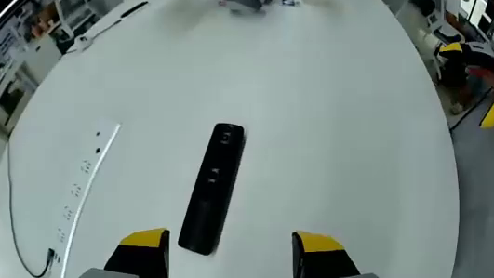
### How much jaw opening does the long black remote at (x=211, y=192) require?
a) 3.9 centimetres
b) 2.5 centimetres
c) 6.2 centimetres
a) 3.9 centimetres

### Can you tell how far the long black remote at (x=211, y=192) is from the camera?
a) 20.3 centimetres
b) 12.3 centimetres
a) 20.3 centimetres

